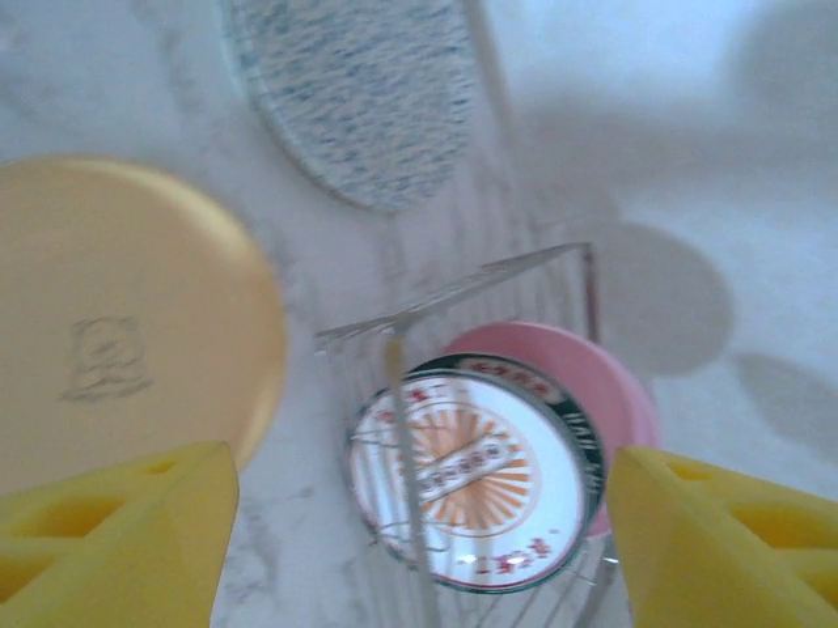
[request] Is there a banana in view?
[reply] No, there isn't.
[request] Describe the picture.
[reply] Between two yellow gripper fingers, a wire rack holds a round tin with an orange sunburst design and a pink round object, with a gold disc and a speckled blue-grey rounded object nearby on a marbled surface.
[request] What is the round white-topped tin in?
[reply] It is in a wire rack, next to a pink round object.
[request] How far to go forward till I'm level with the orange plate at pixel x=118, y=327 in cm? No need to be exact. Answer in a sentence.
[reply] Projected onto the approach axis, the distance from the fingertips to the orange plate at pixel x=118, y=327 comes to 17 centimeters.
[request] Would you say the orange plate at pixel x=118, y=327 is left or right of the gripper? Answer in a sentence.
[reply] Relative to the gripper, the orange plate at pixel x=118, y=327 is on the left.
